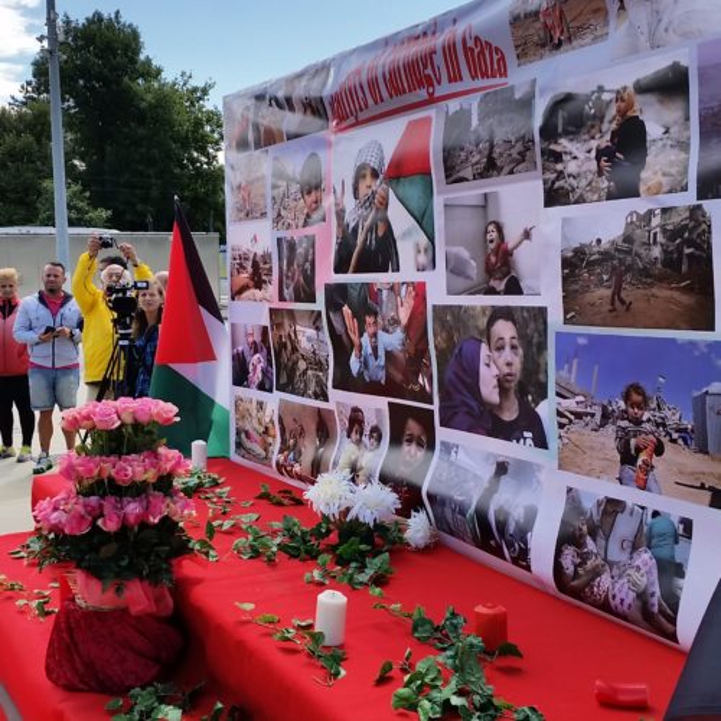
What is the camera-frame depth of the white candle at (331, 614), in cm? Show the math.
Opposite edges: (332, 589), (328, 646)
Physical size across the view ≈ 14.1 cm
Size in pixels = √((332 - 328)² + (646 - 589)²) = 57 px
Focal length ≈ 870 px
Distance = focal length × physical size / size in pixels = 870 × 14.1 / 57 = 215.2 cm
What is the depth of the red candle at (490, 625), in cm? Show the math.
Opposite edges: (489, 604), (489, 651)
Physical size across the view ≈ 11.4 cm
Size in pixels = 651 - 604 = 47 px
Distance = focal length × physical size / size in pixels = 870 × 11.4 / 47 = 211.0 cm
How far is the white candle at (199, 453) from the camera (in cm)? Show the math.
Opposite edges: (199, 439), (199, 470)
Physical size across the view ≈ 14.4 cm
Size in pixels = 470 - 439 = 31 px
Distance = focal length × physical size / size in pixels = 870 × 14.4 / 31 = 404.1 cm
